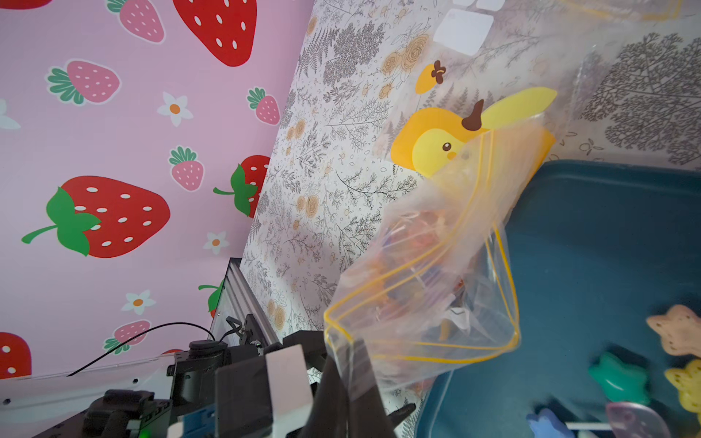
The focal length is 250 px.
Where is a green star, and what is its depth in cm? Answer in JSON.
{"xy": [621, 379], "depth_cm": 13.9}
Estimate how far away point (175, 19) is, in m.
0.493
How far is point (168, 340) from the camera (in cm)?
67.1
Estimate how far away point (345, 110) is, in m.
0.412
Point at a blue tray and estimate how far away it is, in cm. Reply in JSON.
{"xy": [604, 225], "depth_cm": 16.2}
